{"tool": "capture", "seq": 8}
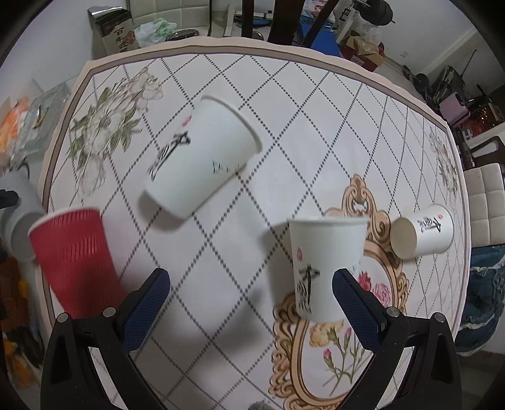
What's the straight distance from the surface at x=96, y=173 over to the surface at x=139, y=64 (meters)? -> 0.19 m
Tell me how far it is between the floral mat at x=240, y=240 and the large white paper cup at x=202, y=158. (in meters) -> 0.09 m
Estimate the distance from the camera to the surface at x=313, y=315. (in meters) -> 0.14 m
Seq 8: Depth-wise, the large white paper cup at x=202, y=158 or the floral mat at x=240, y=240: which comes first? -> the large white paper cup
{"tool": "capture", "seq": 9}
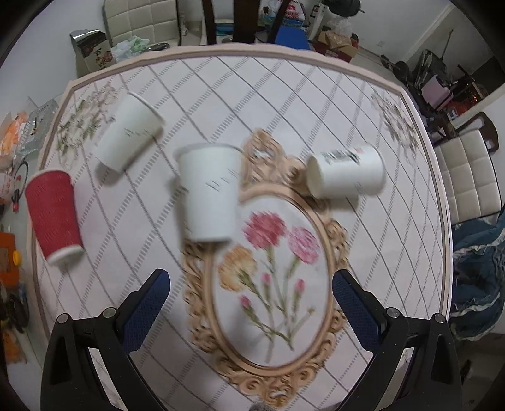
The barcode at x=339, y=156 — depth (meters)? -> 0.20 m
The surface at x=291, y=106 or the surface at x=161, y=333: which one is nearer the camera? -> the surface at x=161, y=333
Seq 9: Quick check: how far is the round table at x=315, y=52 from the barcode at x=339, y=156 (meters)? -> 0.33 m
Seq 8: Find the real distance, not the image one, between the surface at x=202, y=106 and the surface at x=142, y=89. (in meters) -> 0.16 m
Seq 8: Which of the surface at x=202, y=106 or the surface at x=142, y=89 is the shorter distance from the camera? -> the surface at x=202, y=106
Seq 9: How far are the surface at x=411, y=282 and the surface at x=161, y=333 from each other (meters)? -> 0.41 m
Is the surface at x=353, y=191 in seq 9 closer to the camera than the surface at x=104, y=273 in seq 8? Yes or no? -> no
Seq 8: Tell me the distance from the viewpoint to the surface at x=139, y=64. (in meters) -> 0.20 m
